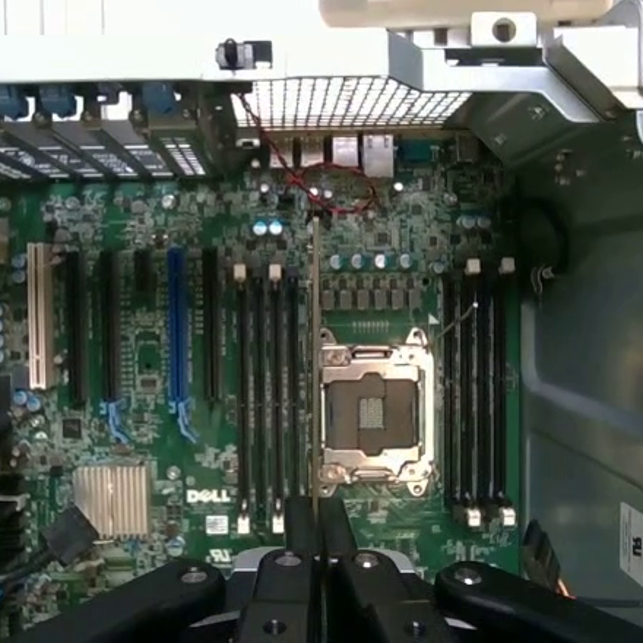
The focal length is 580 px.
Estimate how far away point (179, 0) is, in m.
0.366
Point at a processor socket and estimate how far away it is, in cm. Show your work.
Location: (379, 420)
Endpoints: (377, 345), (377, 481)
Apparent size = 481 - 345 = 136 px
Physical size ≈ 8.3 cm
Depth = focal length * physical size / apparent size = 580 * 8.3 / 136 = 35.4 cm
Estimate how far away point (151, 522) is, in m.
0.353
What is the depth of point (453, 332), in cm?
35.0
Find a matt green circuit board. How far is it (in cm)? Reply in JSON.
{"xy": [161, 368], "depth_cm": 35.3}
